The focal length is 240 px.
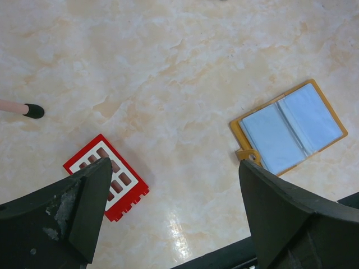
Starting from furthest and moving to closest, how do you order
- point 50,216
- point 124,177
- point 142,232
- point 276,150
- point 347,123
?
point 347,123 → point 276,150 → point 142,232 → point 124,177 → point 50,216

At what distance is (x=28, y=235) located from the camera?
0.214 ft

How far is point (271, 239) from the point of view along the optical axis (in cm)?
9.9

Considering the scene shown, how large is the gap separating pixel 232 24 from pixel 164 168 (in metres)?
0.259

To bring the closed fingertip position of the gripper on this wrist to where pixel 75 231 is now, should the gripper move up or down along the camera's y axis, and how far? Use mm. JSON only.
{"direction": "down", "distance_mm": 20}

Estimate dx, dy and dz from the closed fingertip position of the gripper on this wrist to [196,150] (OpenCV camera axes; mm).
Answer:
(29, 4, 208)

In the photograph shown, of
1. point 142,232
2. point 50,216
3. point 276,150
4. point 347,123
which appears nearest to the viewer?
point 50,216

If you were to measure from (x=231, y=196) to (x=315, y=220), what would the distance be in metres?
0.292

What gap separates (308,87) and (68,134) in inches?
14.47

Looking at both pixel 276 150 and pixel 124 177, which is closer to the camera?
pixel 124 177

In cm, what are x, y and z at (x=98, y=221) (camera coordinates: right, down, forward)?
(-4.3, 4.5, 12.4)

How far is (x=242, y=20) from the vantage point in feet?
1.317

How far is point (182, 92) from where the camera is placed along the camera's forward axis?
37.0 cm

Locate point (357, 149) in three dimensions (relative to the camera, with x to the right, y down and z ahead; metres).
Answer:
(0.278, 0.023, 0.382)

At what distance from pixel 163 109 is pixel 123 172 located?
0.366 ft

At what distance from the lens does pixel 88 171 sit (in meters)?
0.117

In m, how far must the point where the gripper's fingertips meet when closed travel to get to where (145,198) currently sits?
0.207

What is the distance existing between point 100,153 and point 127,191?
0.060 meters

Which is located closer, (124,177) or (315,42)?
(124,177)

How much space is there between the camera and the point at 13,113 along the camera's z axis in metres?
0.340

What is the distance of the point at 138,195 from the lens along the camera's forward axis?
0.309m

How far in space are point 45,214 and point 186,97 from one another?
31.1cm

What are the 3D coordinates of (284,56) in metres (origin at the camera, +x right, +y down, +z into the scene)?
(0.171, -0.127, 0.397)

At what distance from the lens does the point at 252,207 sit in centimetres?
12.4

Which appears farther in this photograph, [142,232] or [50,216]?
[142,232]

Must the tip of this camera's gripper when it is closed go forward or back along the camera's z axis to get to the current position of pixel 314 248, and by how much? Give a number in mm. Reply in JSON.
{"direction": "back", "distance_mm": 80}

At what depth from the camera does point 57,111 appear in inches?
13.65
